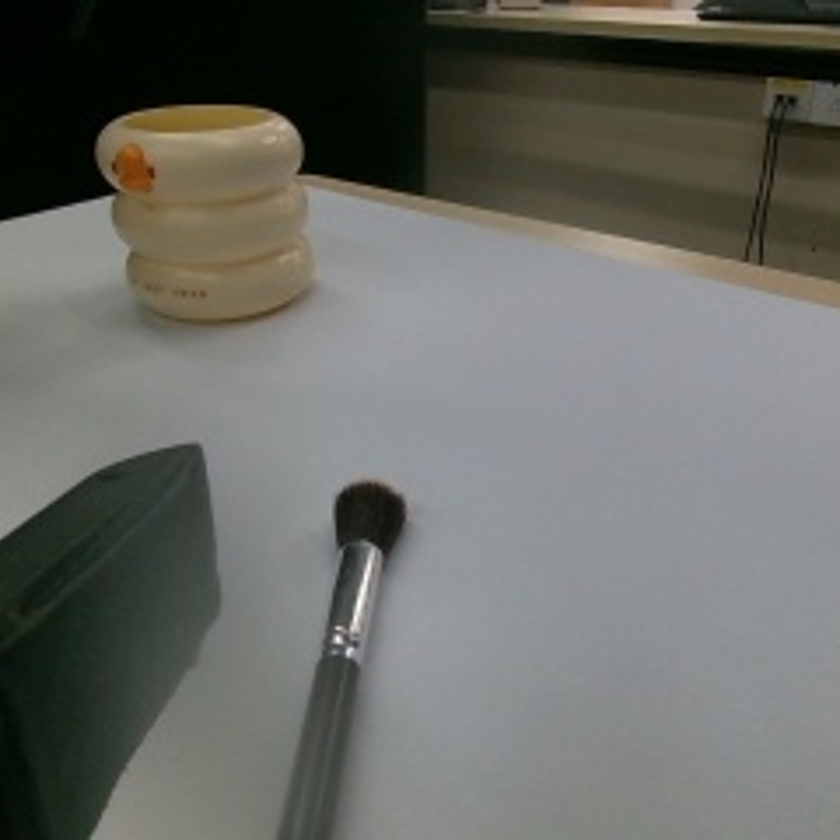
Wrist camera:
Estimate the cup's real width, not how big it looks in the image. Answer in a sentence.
Edge to edge, the cup spans 0.098 m.
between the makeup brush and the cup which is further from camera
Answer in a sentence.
In this photo, of the makeup brush and the cup, the more distant one is the cup.
